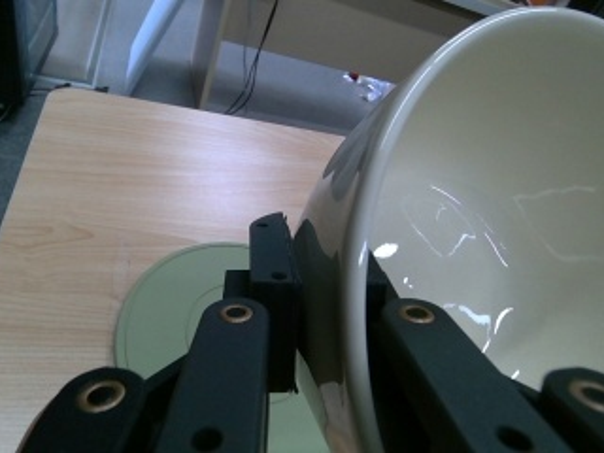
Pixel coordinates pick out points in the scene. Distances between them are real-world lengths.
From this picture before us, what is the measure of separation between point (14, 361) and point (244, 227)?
0.589 feet

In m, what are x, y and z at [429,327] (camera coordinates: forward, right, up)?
(0.069, 0.021, -0.016)

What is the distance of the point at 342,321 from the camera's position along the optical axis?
0.233ft

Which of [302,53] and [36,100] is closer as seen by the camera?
[36,100]

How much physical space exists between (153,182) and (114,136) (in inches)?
2.57

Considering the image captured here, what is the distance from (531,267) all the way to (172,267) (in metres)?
0.202

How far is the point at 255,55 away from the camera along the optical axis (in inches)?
61.02

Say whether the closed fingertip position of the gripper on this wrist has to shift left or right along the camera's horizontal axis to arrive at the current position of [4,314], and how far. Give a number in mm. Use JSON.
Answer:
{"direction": "left", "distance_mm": 160}

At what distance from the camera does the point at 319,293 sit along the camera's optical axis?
80 millimetres

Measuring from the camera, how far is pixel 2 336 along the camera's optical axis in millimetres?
199

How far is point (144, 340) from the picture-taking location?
0.223 m

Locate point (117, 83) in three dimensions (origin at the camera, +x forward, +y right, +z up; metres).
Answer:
(1.599, -0.749, 0.581)

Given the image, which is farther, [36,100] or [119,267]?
[36,100]

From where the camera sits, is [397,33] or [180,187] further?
[397,33]

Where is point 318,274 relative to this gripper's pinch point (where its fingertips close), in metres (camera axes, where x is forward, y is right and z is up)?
(-0.032, 0.004, -0.002)

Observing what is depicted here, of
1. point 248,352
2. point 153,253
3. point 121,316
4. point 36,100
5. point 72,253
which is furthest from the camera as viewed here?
point 36,100

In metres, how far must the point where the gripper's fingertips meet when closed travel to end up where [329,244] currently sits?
0.035

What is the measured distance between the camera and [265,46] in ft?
4.917

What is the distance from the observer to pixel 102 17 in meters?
1.993

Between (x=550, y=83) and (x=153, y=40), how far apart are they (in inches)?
64.48

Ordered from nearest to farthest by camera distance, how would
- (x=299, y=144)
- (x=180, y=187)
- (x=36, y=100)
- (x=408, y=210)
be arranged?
(x=408, y=210) < (x=180, y=187) < (x=299, y=144) < (x=36, y=100)

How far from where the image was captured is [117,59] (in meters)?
1.752

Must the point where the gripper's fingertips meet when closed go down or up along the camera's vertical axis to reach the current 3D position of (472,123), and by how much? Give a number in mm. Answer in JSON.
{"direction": "up", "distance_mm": 43}

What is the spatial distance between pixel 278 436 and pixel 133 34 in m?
2.234

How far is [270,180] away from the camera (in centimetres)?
38.7

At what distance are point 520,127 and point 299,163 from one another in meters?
0.288

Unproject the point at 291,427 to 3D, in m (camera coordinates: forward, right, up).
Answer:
(0.222, -0.006, -0.109)
